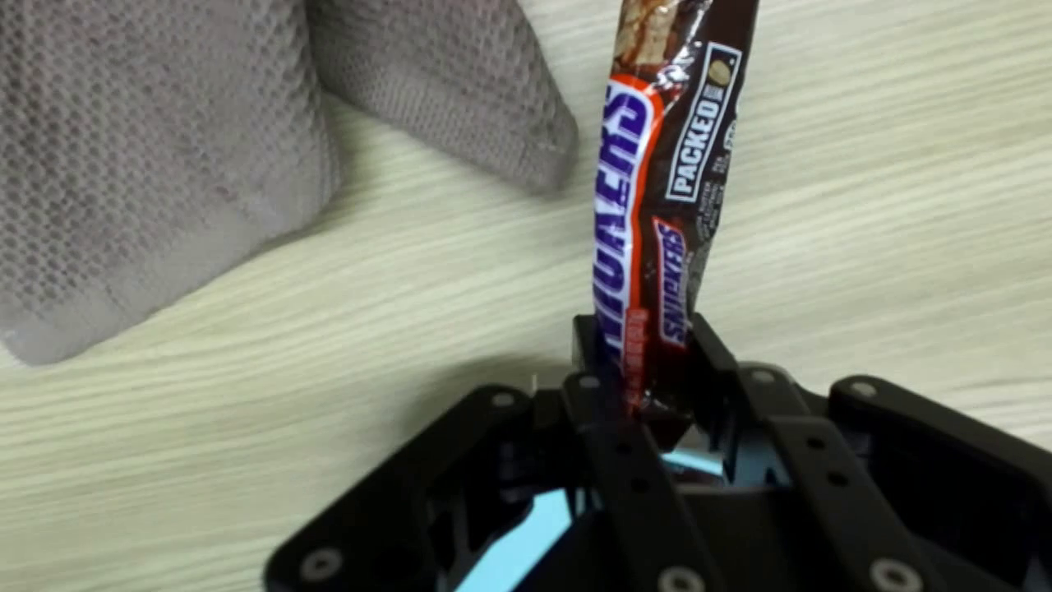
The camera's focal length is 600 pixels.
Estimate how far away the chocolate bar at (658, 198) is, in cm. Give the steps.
Actual size ≈ 3.0 cm
Edges: (594, 187), (721, 210)
Size in the image = sqrt((721 - 594)^2 + (210 - 187)^2) = 129 px
Depth = focal length * actual size / size in the image = 600 * 3.0 / 129 = 14.0 cm
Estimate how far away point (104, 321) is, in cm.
23.2
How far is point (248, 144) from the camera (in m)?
0.200
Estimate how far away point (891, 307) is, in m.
0.227
